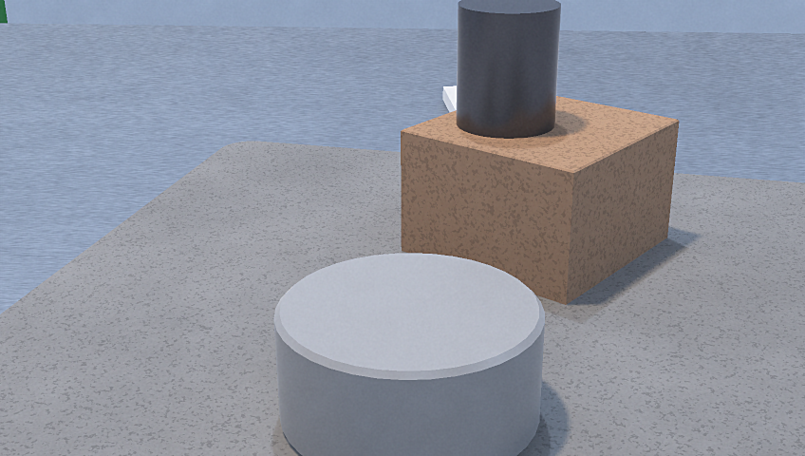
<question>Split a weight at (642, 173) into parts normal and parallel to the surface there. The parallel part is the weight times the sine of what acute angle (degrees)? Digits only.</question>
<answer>90</answer>
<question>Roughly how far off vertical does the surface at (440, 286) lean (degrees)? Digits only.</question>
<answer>90</answer>
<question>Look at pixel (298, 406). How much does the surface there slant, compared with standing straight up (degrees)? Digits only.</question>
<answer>0</answer>
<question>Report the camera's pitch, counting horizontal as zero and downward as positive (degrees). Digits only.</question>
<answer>22</answer>
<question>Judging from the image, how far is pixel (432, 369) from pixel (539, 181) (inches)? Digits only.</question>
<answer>4.0</answer>
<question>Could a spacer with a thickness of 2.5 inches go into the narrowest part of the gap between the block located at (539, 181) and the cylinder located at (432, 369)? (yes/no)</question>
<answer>no</answer>
